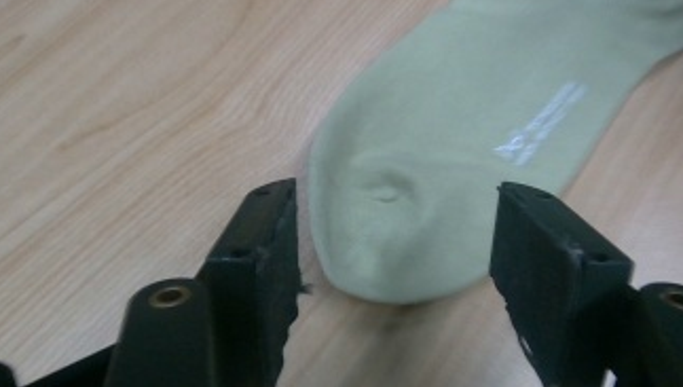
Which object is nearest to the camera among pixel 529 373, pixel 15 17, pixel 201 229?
pixel 529 373

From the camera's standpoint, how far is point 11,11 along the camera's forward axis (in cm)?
20.0

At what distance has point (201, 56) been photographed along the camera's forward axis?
183mm

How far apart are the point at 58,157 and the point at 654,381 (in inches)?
7.19

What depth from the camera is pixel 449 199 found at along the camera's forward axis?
15.1 centimetres

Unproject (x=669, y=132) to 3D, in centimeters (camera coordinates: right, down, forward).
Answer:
(11.5, -2.2, 15.7)

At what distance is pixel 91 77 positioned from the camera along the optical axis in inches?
7.17

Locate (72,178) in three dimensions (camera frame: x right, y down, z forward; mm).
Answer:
(-93, -5, 162)

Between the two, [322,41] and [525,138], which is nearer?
[525,138]

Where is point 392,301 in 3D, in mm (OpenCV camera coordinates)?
(15, 32, 137)

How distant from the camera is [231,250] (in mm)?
78

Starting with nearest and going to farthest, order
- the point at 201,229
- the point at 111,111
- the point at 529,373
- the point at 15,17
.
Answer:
the point at 529,373 → the point at 201,229 → the point at 111,111 → the point at 15,17

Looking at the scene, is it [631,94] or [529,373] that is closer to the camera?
[529,373]

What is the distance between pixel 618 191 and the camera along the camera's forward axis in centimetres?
14.8

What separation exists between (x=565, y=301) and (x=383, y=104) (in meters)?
0.108

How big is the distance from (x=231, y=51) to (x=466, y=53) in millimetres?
91

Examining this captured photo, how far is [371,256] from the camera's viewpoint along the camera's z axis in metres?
0.142

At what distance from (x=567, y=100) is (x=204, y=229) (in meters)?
0.135

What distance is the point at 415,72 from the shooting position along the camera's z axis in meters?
0.172

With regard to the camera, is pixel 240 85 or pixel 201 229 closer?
pixel 201 229

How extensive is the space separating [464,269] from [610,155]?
0.067m

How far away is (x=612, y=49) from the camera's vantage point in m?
0.173

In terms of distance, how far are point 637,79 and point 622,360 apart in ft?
0.442
